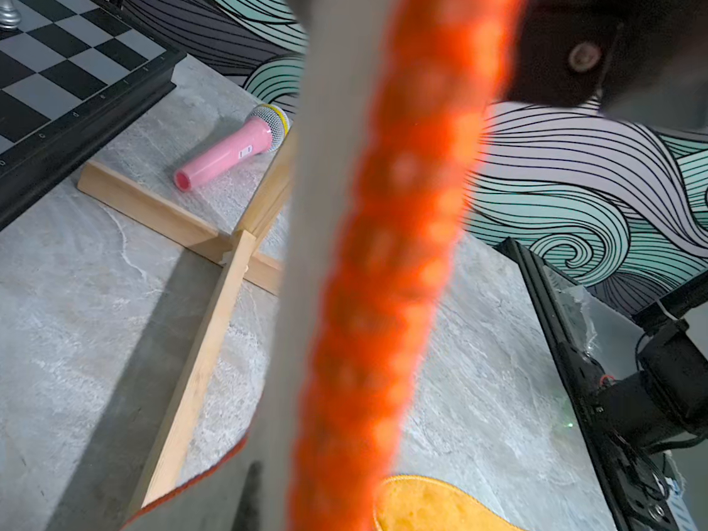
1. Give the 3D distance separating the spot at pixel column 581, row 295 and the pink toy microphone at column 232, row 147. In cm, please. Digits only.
61.8
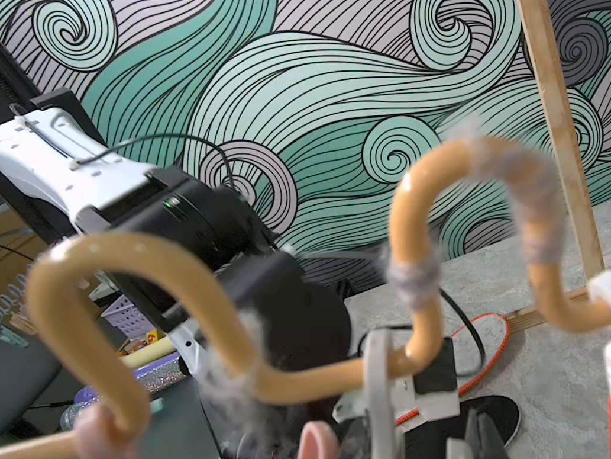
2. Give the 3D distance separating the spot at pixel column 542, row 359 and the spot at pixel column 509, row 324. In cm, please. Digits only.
7.0
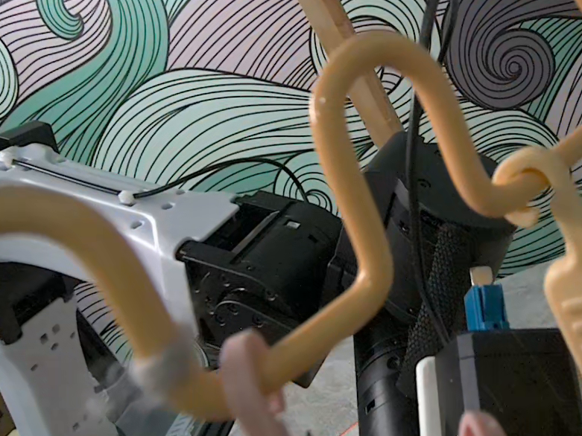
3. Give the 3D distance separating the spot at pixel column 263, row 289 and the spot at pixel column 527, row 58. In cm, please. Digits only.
48.5
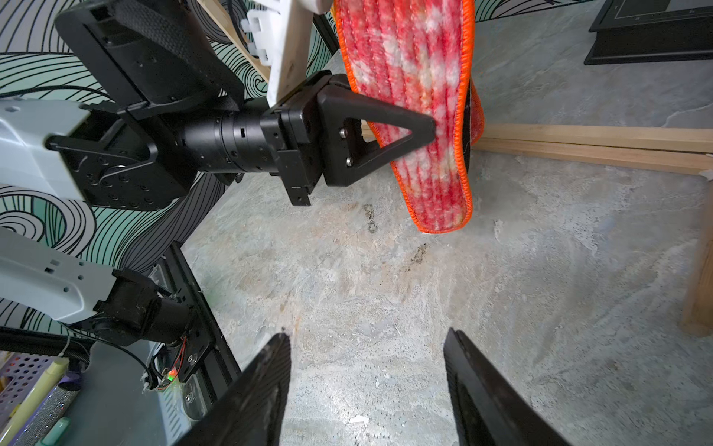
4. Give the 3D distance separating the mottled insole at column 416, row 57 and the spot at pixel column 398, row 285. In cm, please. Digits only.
22.8
